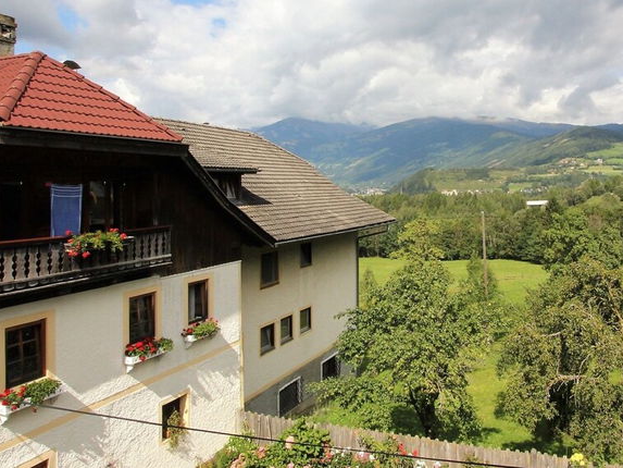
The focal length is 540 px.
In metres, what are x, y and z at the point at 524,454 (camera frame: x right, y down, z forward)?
(5.23, 5.40, 13.19)

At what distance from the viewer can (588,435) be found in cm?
1264

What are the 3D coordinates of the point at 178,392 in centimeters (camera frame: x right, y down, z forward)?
(-331, 395, 1356)

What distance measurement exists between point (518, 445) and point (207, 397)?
1149cm

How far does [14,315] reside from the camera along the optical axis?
965cm

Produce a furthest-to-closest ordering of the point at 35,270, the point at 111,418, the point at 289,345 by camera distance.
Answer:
the point at 289,345 > the point at 111,418 > the point at 35,270

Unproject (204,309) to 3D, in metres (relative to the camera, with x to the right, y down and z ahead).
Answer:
(-2.85, 2.02, 14.50)

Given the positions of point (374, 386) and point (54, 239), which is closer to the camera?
point (54, 239)

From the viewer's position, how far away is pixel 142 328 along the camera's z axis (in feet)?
41.8

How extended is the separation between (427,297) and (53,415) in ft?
31.3

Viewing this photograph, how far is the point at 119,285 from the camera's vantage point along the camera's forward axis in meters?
11.9

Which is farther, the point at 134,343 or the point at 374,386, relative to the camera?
the point at 374,386

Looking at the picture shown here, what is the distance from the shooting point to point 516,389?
541 inches

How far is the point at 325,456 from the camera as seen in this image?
44.5 ft

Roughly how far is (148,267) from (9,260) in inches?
127

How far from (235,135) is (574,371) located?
1616 cm

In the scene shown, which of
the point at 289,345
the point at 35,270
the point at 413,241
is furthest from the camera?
the point at 413,241

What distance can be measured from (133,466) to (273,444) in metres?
3.75

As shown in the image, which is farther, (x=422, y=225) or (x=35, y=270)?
(x=422, y=225)

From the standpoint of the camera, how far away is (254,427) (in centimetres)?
1558

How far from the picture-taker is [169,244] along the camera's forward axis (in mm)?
12540

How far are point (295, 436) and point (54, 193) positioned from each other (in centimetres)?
833

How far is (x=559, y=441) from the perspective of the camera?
61.2 feet
